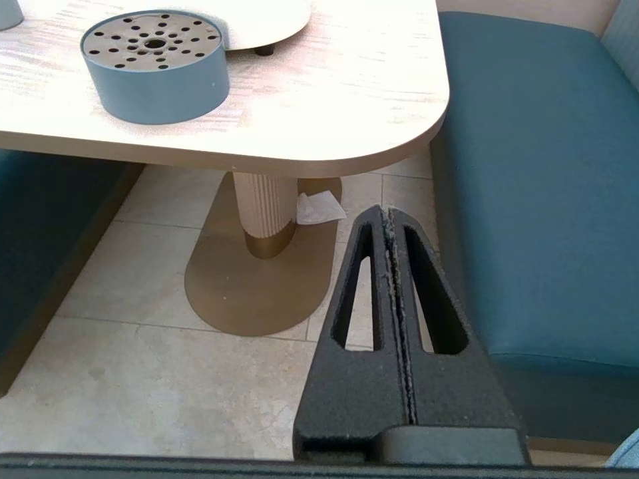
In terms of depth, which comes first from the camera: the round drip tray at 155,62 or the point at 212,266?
The round drip tray at 155,62.
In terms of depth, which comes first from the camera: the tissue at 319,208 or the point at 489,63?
The point at 489,63.
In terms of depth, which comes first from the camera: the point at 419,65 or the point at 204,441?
The point at 419,65.
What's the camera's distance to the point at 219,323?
Approx. 41.5 inches.
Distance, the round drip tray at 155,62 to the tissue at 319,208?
Approx. 36.1 inches.
